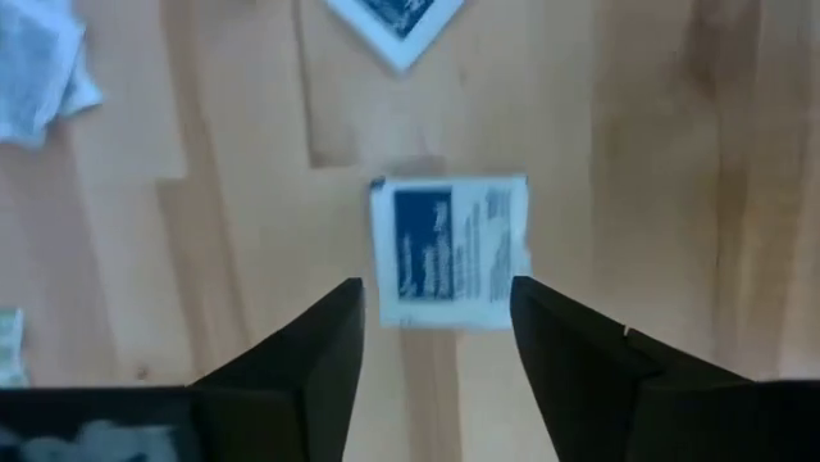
the depth at the small square white-blue packet seen at (x=451, y=252)? In cm, please.
14 centimetres
